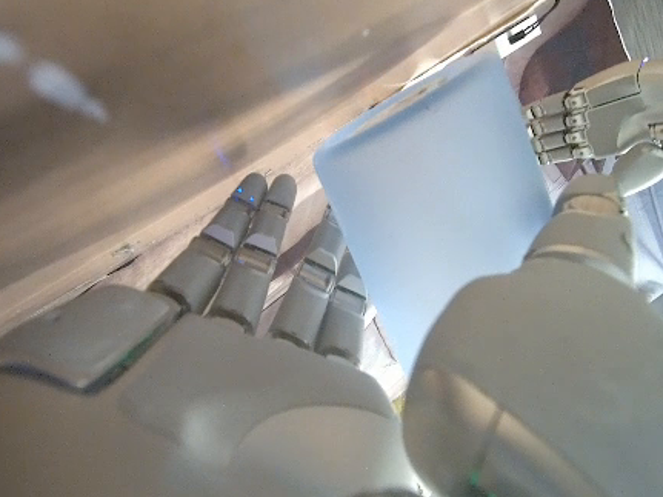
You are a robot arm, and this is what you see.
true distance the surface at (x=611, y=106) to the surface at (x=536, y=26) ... 56.3 cm
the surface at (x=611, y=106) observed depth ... 40.8 cm
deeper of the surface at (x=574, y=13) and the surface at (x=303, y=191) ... the surface at (x=574, y=13)
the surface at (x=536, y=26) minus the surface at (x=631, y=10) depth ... -86.8 cm
